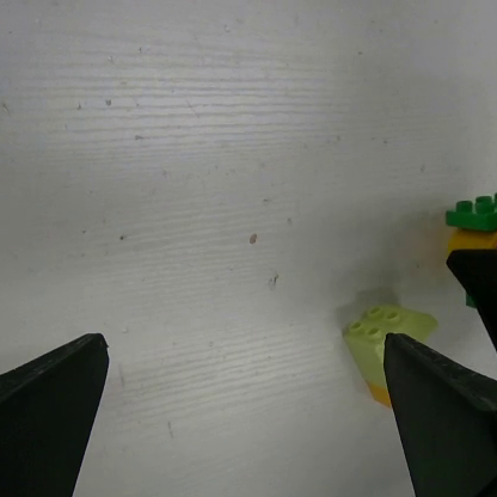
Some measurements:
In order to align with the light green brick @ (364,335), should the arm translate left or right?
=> Right.
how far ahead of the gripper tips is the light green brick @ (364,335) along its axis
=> Approx. 2.9 inches.
